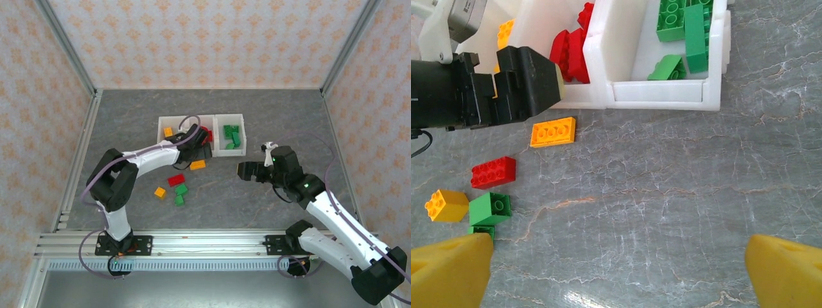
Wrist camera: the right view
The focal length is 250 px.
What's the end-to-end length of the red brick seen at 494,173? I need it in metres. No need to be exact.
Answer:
End to end, the red brick seen at 494,173 spans about 0.07 m.
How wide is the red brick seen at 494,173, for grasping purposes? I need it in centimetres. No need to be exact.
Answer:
The real-world width of the red brick seen at 494,173 is close to 4 cm.
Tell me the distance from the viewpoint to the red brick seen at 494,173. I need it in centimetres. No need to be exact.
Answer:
From the lens, the red brick seen at 494,173 is about 34 cm away.
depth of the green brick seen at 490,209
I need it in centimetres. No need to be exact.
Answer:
The z-distance from the camera to the green brick seen at 490,209 is 31 cm.
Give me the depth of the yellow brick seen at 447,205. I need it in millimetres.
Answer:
The camera sees the yellow brick seen at 447,205 at a depth of 338 mm.
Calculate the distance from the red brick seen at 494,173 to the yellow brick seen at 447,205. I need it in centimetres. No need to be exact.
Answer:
The yellow brick seen at 447,205 lies at a distance from the red brick seen at 494,173 of about 8 cm.
